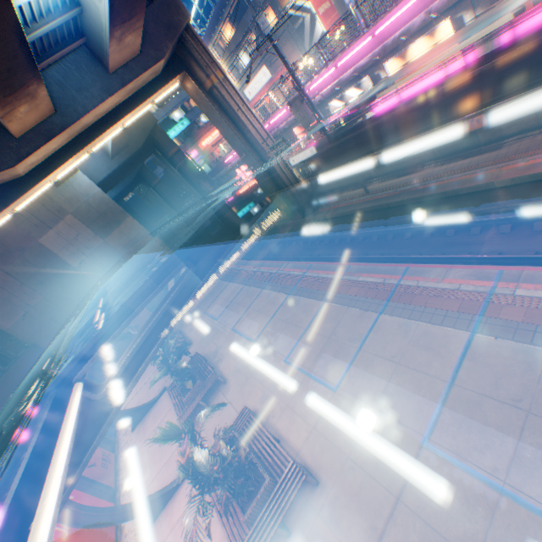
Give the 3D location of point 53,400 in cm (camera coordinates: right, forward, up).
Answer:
(-225, 281, -135)

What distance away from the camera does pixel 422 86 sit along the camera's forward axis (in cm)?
1167

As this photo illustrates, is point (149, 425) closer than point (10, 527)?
No

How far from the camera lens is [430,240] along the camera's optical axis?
1264 cm

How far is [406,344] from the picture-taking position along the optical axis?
8484 millimetres

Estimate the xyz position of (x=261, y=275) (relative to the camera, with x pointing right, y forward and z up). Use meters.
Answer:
(-0.70, 19.56, -0.34)

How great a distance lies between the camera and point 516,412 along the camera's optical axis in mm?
5758

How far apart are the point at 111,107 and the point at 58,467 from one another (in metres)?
17.9

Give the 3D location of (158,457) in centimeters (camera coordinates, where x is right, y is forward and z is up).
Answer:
(-531, 1282, -883)

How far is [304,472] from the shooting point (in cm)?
727

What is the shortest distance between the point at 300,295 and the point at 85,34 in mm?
15824

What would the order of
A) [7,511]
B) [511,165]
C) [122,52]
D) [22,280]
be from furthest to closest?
[22,280]
[122,52]
[511,165]
[7,511]

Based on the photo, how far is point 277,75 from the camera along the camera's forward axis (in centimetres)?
3100

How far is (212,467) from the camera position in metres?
6.93

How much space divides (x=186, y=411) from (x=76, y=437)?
36.3ft

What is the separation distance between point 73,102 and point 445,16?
641 inches

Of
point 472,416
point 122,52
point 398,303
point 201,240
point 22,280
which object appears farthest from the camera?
point 22,280

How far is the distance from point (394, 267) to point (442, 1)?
967 centimetres

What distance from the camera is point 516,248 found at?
963 cm

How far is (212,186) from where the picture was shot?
97.3 feet

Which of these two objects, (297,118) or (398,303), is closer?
(398,303)

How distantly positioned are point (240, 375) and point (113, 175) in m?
24.7

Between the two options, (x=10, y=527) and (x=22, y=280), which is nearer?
(x=10, y=527)
